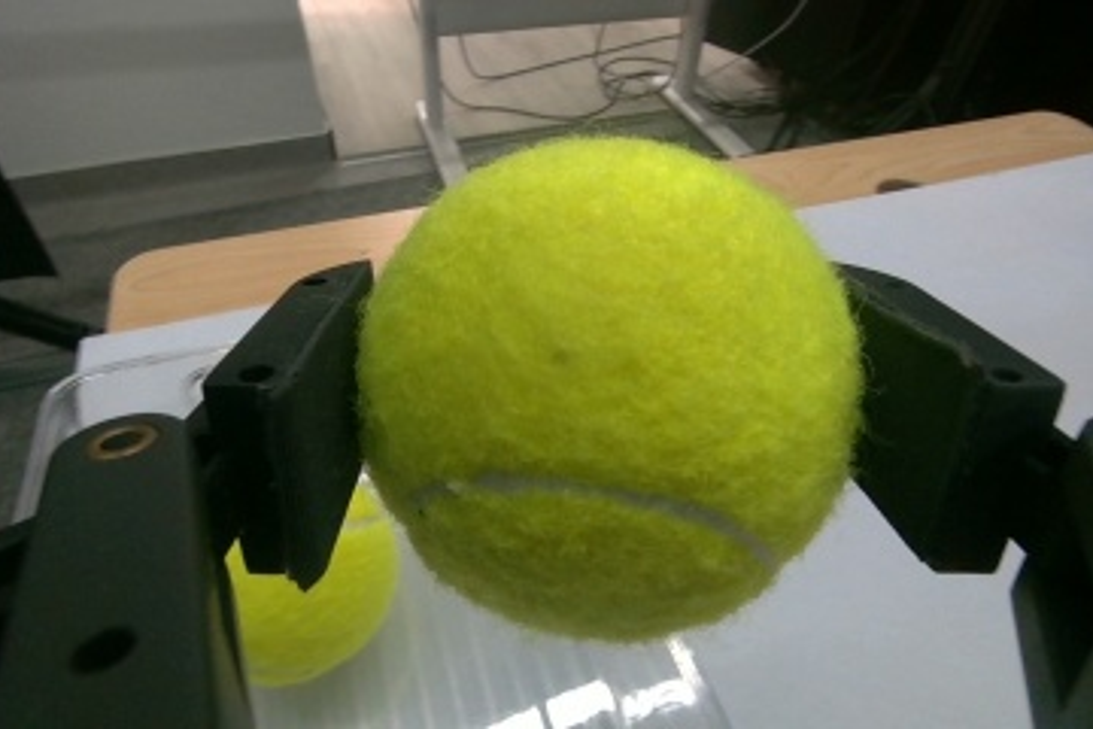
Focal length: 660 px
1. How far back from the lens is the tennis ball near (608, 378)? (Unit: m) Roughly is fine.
0.06
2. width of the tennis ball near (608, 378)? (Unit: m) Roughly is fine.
0.06
